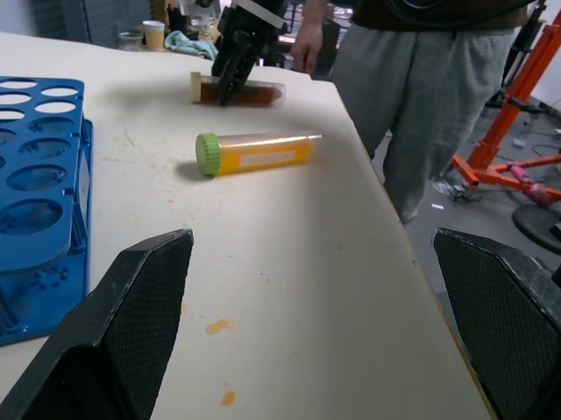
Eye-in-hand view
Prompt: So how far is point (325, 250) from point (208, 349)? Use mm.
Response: 108

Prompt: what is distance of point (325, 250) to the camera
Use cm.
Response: 24.6

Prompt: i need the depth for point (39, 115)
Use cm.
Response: 25.0

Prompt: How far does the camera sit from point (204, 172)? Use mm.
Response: 297

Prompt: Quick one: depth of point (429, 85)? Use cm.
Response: 74.8

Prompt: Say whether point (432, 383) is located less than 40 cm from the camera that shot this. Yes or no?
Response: Yes.

